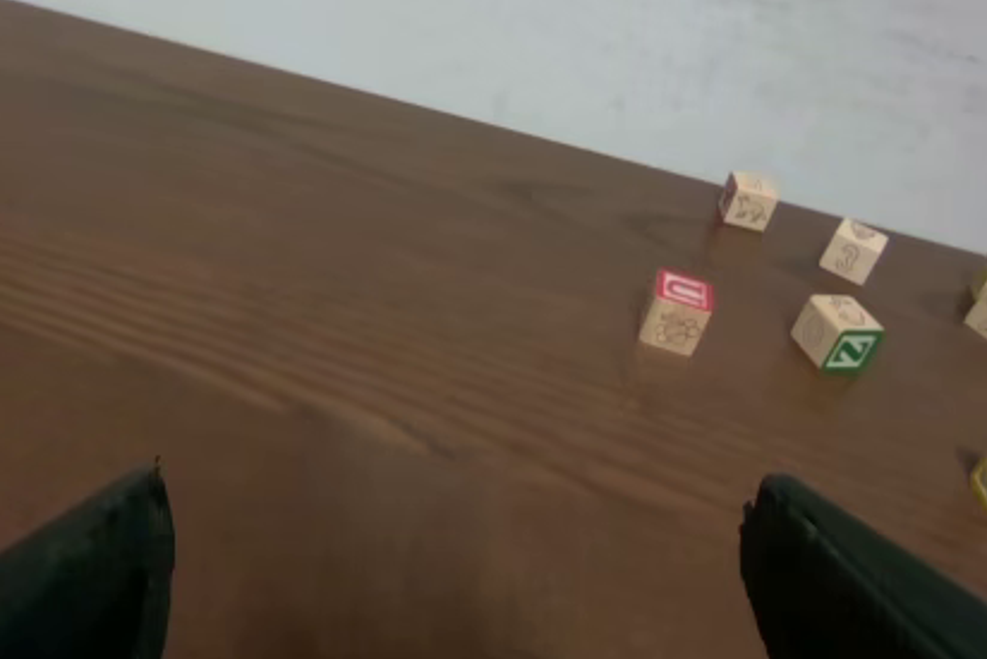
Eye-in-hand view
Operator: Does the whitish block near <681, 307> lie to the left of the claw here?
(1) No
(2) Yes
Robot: 1
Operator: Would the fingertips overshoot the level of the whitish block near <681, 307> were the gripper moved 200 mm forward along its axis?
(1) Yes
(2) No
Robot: 2
